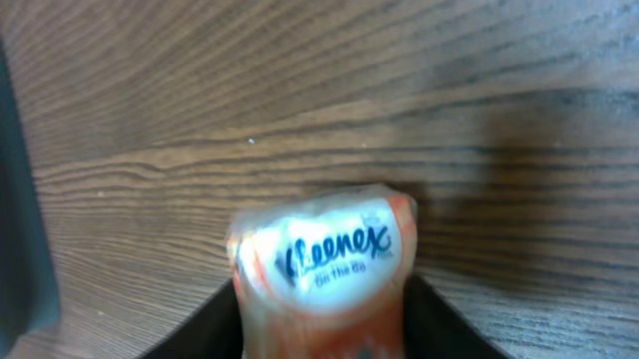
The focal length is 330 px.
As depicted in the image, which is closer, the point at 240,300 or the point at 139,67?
the point at 240,300

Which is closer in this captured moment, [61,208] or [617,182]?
[617,182]

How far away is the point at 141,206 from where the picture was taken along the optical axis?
198mm

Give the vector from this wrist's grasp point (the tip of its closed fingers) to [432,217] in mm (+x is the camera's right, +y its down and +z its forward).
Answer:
(38, -21, 13)

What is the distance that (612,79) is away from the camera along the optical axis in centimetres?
8.0

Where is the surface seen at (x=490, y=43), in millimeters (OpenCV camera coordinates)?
(48, -39, 92)

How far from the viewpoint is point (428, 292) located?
0.084 meters

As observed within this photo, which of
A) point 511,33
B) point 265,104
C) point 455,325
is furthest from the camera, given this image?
point 265,104

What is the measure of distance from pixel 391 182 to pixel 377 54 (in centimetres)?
4.4

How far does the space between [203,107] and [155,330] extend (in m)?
0.157

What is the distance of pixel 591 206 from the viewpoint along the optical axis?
86mm

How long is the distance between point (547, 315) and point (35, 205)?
0.365 metres

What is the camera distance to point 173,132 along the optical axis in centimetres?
17.0

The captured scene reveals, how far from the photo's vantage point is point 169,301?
19.9 centimetres

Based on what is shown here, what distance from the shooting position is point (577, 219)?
88 mm

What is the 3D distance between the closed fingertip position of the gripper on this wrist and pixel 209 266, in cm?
9.8

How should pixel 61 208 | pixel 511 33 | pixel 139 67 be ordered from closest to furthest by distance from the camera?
pixel 511 33 < pixel 139 67 < pixel 61 208

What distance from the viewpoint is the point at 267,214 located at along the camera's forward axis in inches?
3.29

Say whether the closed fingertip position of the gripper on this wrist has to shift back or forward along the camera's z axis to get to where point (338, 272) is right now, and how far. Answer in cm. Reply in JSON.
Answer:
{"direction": "back", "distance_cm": 1.8}

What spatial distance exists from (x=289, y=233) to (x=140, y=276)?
0.600ft

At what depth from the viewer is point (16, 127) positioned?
0.271 metres

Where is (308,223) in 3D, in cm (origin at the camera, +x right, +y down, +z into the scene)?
(-0.3, 1.0, 7.8)

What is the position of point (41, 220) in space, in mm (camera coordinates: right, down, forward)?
(-246, 36, 282)

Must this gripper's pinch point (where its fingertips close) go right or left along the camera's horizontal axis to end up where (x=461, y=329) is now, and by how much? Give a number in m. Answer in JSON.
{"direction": "right", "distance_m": 0.030}

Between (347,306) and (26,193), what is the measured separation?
0.325 meters

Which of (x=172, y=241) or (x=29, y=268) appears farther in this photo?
(x=29, y=268)

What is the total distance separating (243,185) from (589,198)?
12.6cm
